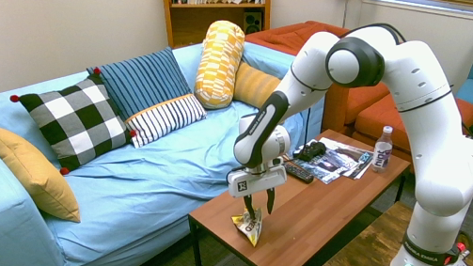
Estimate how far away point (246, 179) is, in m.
1.190
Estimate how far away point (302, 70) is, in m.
0.892
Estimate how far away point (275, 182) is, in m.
1.241
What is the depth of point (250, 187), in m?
1.201
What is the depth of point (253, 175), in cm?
118.8
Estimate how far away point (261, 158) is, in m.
1.029
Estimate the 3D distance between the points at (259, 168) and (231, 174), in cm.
8.8
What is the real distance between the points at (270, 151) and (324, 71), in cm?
27.9
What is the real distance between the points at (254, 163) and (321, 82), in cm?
28.5
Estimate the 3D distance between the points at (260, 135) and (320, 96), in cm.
18.5
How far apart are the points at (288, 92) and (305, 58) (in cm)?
9.1
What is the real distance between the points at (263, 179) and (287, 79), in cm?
38.6
